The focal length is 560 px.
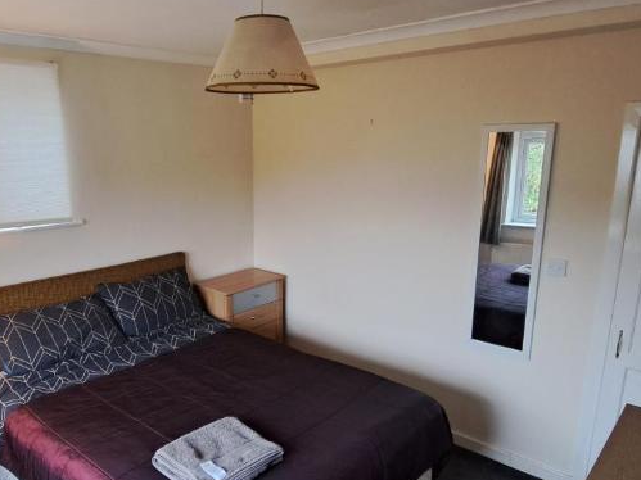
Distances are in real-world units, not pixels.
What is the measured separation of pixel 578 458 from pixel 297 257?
214 cm

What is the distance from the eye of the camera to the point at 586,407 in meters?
2.93

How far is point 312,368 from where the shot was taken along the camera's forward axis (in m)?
2.91

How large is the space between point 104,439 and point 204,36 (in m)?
2.17

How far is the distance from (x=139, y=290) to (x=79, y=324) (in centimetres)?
46

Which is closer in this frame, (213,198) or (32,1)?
(32,1)

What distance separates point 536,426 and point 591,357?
20.4 inches

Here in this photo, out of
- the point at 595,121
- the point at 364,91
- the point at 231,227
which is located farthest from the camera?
the point at 231,227

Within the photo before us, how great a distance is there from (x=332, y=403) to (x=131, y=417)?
0.90 m

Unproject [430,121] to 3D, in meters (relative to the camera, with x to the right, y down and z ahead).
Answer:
(0.60, -0.66, 3.28)

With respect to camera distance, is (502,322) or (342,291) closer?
(502,322)

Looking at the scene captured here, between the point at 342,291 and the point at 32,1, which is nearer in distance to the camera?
the point at 32,1

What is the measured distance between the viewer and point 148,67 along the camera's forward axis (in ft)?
11.5

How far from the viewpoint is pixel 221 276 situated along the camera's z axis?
13.5 feet

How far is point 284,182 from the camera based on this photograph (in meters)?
4.11

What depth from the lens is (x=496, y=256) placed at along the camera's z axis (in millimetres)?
3156

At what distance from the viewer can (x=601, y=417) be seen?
2895 mm

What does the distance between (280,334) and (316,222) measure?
36.0 inches

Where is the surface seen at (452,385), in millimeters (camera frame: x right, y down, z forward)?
(775, 883, 3405)

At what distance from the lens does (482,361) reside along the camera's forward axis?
3.27 meters

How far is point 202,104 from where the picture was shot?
12.7ft

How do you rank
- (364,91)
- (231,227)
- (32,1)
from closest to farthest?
1. (32,1)
2. (364,91)
3. (231,227)

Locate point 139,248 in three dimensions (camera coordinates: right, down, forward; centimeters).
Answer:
(-120, 6, 360)
